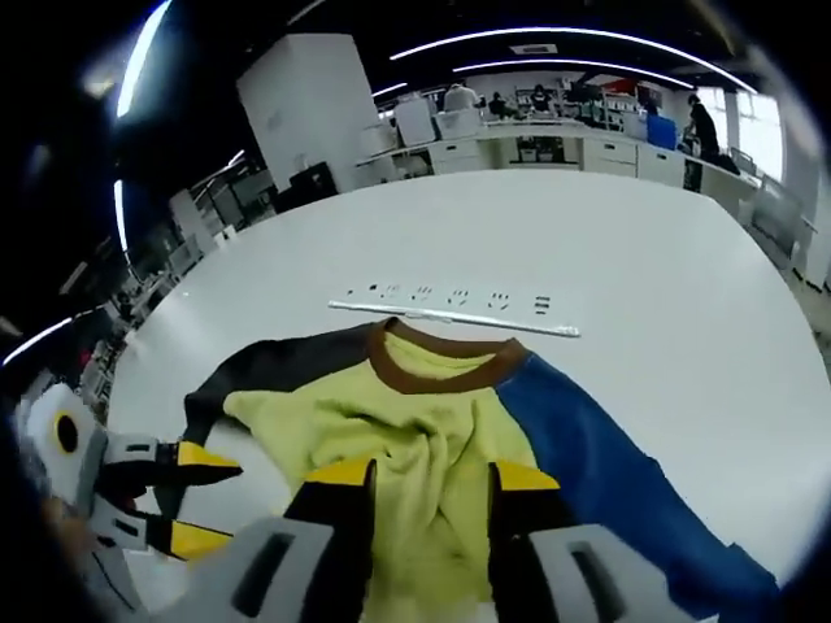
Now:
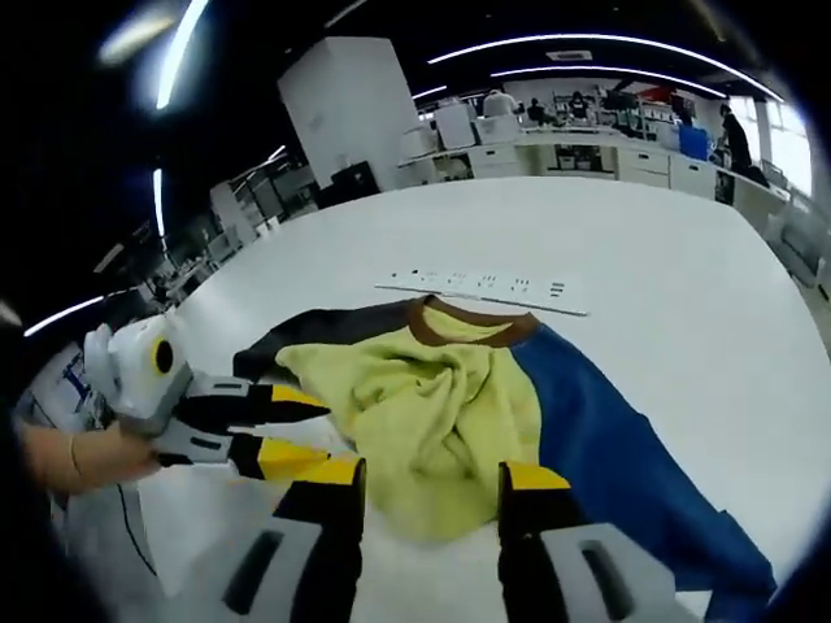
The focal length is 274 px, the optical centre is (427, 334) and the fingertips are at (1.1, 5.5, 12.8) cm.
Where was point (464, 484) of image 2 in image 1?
[451, 569]
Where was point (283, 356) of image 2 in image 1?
[230, 404]
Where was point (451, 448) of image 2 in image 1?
[433, 530]
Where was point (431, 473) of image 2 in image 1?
[412, 563]
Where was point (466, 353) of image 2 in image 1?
[443, 413]
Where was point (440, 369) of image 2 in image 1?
[413, 434]
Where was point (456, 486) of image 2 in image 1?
[442, 572]
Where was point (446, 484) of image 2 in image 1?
[431, 573]
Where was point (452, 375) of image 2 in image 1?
[429, 445]
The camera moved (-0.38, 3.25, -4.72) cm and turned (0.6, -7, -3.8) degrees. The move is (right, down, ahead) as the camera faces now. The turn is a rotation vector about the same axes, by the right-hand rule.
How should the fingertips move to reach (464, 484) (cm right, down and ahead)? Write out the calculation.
In image 1: (451, 569)
Lens distortion: too large to triangulate
Estimated depth: about 15.6 cm
Right of the camera: about 2.4 cm
Down from the camera: about 9.7 cm
Offset = (right, down, depth) - fingertips = (2.4, 9.7, 15.6) - (1.1, 5.5, 12.8) = (1.3, 4.2, 2.8) cm
Between the fingers? no
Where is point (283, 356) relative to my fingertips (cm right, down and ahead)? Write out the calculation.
In image 1: (230, 404)
Lens distortion: too large to triangulate
Estimated depth: about 27.1 cm
Right of the camera: about -15.8 cm
Down from the camera: about 2.4 cm
Offset = (right, down, depth) - fingertips = (-15.8, 2.4, 27.1) - (1.1, 5.5, 12.8) = (-16.9, -3.1, 14.3) cm
Between the fingers? no
